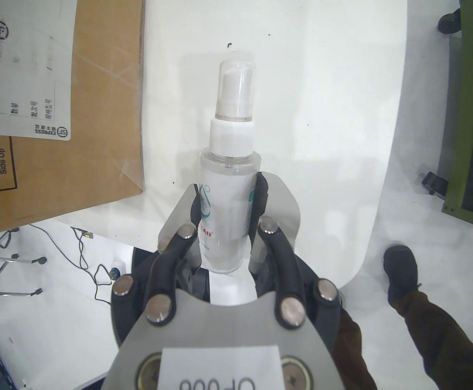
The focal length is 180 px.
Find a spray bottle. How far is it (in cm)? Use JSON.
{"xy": [230, 164], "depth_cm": 9.7}
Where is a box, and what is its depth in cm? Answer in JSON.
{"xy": [50, 178], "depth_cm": 11.4}
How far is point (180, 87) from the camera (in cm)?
16.4
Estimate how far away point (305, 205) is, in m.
0.146
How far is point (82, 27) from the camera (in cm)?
11.7
